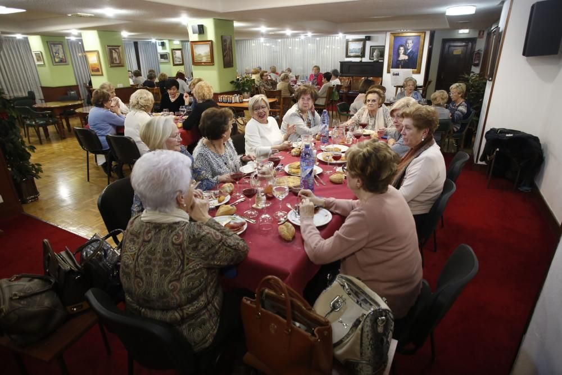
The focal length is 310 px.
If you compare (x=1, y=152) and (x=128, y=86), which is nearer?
(x=1, y=152)

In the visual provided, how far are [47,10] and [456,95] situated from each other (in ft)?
25.3

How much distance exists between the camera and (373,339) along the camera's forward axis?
1.15 m

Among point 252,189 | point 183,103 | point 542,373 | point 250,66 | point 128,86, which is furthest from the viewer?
point 250,66

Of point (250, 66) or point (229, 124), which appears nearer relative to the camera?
point (229, 124)

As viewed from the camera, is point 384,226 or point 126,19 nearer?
point 384,226

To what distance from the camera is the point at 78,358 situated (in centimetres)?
203

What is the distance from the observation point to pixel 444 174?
231 cm

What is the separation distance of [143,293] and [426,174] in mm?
1932

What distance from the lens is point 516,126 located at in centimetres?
477

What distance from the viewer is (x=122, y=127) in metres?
4.93

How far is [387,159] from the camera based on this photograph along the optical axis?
4.83 ft

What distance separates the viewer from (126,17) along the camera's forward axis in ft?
21.4

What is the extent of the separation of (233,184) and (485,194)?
3.79m

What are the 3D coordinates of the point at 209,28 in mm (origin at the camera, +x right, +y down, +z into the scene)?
(-1664, -3693, 7121)

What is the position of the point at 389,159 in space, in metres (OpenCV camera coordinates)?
(0.52, -0.13, 1.48)

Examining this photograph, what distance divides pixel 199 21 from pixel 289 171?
6263 mm

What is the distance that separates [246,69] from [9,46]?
32.2ft

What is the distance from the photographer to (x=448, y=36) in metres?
11.8

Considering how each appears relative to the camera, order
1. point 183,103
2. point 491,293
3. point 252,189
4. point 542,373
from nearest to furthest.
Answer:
1. point 542,373
2. point 252,189
3. point 491,293
4. point 183,103

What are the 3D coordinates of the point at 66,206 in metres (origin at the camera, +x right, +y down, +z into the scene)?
(-2.90, 0.26, 4.15)

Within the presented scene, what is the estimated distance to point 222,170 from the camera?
8.62 feet

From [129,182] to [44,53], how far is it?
11.6 meters
